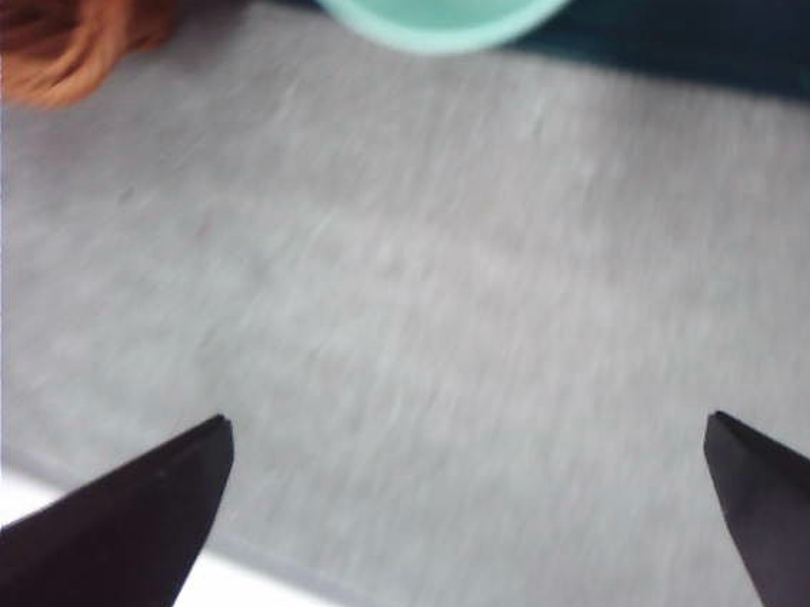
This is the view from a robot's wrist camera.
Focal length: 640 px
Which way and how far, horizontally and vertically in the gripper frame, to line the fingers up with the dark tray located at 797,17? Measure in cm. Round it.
11 right and 8 up
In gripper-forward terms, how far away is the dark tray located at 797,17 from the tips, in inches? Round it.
5
